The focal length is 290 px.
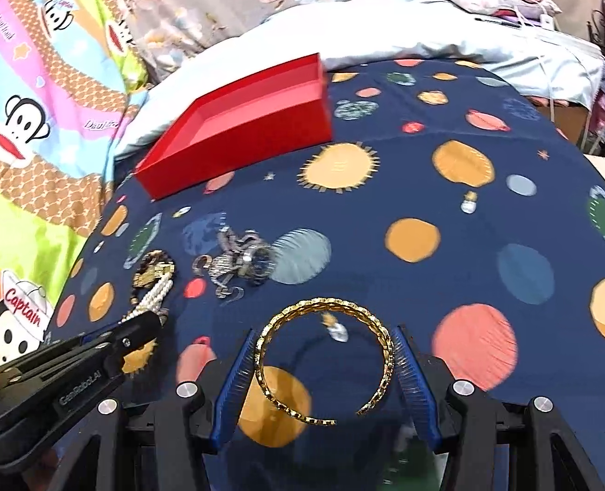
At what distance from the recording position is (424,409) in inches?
2.65

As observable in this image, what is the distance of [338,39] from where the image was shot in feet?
1.64

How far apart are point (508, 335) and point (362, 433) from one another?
9.1 cm

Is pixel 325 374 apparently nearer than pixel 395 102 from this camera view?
Yes

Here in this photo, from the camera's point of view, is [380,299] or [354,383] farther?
[380,299]

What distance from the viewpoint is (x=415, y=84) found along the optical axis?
32.0 centimetres

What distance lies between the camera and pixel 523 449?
0.145ft

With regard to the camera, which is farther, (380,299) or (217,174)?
(217,174)

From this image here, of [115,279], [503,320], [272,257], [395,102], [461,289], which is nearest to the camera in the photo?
[503,320]

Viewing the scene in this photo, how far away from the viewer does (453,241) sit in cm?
16.3

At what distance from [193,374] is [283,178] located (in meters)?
0.18

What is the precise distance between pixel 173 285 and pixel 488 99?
390mm

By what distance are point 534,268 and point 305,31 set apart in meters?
0.88

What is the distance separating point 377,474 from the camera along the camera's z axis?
9.9cm

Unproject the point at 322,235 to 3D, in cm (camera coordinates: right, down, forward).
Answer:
(1.4, -0.7, 20.3)

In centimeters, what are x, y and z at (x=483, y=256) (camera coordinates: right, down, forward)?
(11.0, 0.5, 14.9)

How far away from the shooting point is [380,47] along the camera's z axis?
0.39 metres

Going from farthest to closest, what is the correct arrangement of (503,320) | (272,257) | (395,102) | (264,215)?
(395,102) → (264,215) → (272,257) → (503,320)

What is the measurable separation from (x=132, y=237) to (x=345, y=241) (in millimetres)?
266

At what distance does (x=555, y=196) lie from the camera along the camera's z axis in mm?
152

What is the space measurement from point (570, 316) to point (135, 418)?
0.20 meters

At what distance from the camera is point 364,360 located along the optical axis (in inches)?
5.47

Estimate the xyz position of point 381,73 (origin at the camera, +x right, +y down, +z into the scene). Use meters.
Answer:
(0.113, -0.263, 0.367)
